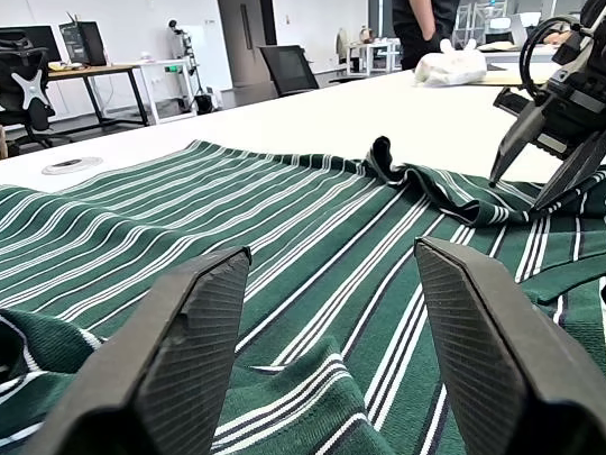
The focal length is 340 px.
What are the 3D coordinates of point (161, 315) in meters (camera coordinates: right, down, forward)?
(-0.026, 0.016, 0.062)

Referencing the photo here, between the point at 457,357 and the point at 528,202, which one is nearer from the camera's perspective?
the point at 457,357

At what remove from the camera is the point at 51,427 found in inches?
1.81

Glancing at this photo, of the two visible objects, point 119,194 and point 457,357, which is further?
point 119,194

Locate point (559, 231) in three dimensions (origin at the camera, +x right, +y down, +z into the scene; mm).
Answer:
(185, 3, 243)

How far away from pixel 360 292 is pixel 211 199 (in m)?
0.215

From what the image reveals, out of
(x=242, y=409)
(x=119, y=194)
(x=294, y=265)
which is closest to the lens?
(x=242, y=409)

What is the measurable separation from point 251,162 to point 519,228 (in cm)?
33.6

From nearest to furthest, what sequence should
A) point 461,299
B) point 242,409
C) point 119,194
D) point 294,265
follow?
point 461,299 → point 242,409 → point 294,265 → point 119,194

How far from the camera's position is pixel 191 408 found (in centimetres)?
6.4

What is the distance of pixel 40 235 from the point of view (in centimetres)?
30.3

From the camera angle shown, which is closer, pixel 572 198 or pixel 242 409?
pixel 242 409

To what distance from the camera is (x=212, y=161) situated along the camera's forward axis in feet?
1.606

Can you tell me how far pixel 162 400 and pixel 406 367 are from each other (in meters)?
0.125

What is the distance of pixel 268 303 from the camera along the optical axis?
7.83 inches

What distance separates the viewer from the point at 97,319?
196 millimetres

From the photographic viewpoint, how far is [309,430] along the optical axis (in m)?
0.122

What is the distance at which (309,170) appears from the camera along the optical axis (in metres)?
0.426

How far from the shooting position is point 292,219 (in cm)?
30.0

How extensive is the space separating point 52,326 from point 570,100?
34.1 centimetres

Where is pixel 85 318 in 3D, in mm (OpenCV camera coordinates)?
(-126, 53, 197)

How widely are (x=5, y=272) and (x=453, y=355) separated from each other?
305 millimetres

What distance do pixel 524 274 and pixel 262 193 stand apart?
0.820ft
